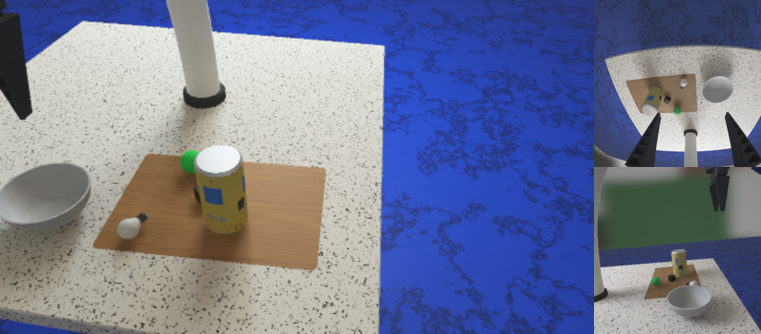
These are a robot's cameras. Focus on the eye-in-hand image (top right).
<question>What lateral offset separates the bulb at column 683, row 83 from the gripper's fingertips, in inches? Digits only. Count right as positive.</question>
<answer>-1.2</answer>
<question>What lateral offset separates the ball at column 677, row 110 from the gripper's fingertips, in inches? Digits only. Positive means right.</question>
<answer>-2.5</answer>
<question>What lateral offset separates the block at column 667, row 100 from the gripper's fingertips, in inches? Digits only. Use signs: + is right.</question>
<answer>-4.2</answer>
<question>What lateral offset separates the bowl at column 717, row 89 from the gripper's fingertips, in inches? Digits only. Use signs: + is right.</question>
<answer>4.6</answer>
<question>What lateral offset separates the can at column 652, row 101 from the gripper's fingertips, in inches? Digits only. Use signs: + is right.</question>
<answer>-5.6</answer>
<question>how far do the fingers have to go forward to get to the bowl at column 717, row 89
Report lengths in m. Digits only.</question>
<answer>0.273</answer>
